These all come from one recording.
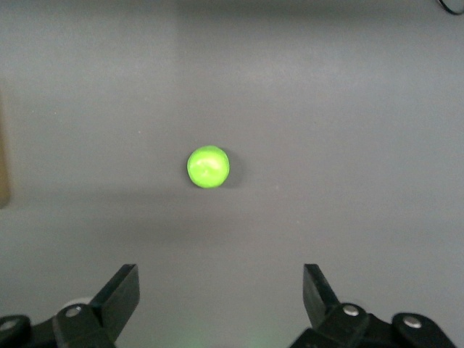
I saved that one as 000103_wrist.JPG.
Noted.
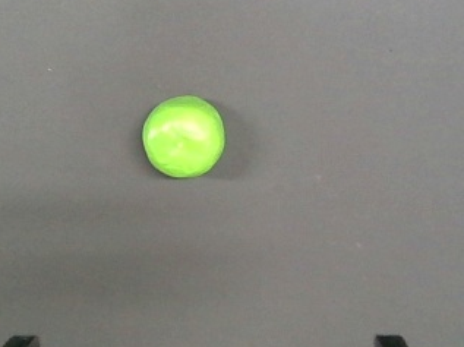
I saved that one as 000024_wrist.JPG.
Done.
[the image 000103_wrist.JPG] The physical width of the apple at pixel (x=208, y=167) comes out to 7.7 cm.
